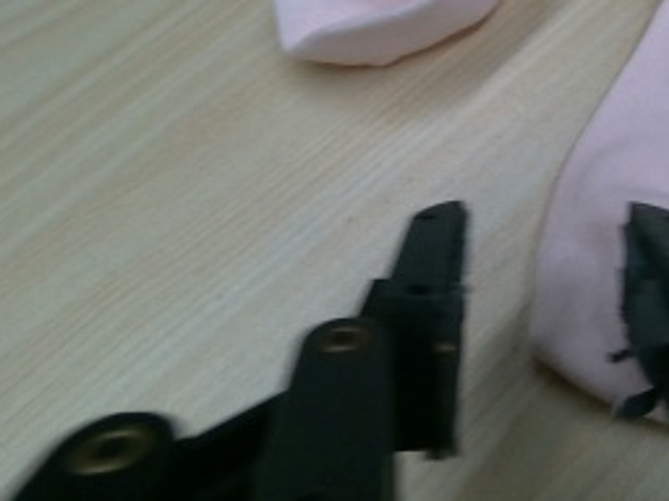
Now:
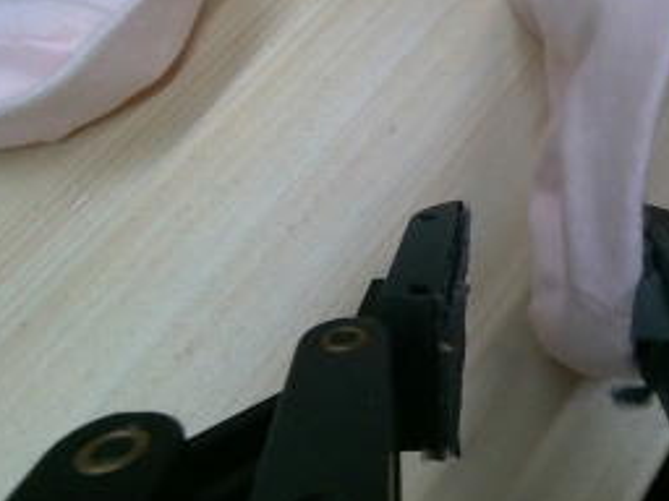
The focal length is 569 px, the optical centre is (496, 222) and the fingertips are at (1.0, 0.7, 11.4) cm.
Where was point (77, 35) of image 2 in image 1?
out of view
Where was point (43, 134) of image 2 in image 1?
[380, 55]
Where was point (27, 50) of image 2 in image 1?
out of view
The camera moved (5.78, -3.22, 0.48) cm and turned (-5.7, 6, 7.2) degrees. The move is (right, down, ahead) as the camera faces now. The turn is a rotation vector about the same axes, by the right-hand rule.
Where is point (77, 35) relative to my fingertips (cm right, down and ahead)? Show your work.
In image 1: out of view, so can't triangulate
Depth ≈ 13.7 cm
Right of the camera = (x − centre x) × depth ÷ focal length = (77 − 496) × 13.7 ÷ 569 = -10.1 cm
Down from the camera = (y − centre y) × depth ÷ focal length = (35 − 222) × 13.7 ÷ 569 = -4.5 cm
From the fingertips = (right, down, depth) − fingertips = (-10.1, -4.5, 13.7) − (1.0, 0.7, 11.4) = (-11.1, -5.2, 2.3) cm
Between the fingers? no
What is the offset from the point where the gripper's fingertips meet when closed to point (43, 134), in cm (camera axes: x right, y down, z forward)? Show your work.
In image 1: (380, 55)
Lens distortion: small
Without the rotation = (380, 55) rotated by (5.7, -6, -7.2) degrees = (286, 6)
Shift in x = 286 − 43 = 243 px
Pixels from centre = 286 − 496 = -210 px
Depth = (focal length × move right − pixels from centre × move ahead) ÷ shift = (569 × 5.78 − (-210) × 0.48) ÷ 243 = (3288.82 − (-100.8)) ÷ 243 = 3389.62 ÷ 243 = 13.9 cm
Right of the camera ≈ -11.2 cm
Down from the camera ≈ -2.2 cm
From the fingertips = (right, down, depth) − fingertips = (-11.2, -2.2, 13.9) − (1.0, 0.7, 11.4) = (-12.2, -2.9, 2.5) cm
Between the fingers? no
